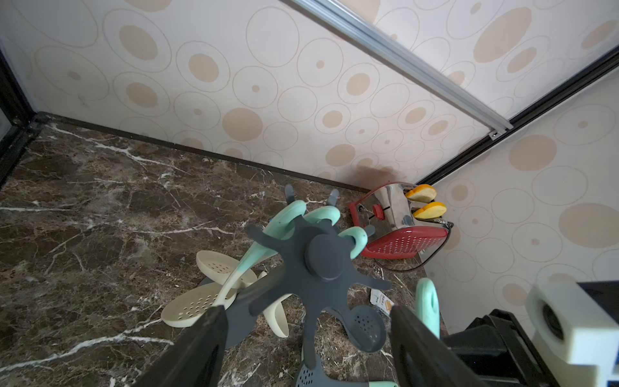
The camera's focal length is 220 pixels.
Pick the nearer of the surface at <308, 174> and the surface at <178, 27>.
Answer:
Going with the surface at <178, 27>.
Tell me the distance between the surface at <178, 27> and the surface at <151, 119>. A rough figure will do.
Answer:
Just about 23cm.
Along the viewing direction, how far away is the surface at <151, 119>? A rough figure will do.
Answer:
Somewhere near 53cm.
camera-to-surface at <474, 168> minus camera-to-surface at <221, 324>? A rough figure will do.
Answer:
70cm farther.
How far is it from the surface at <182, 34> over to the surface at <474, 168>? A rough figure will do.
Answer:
Estimated: 94cm.
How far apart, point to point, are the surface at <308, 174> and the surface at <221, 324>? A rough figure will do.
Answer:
Best guess: 72cm.
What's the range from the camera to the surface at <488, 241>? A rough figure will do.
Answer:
Depth: 72cm.
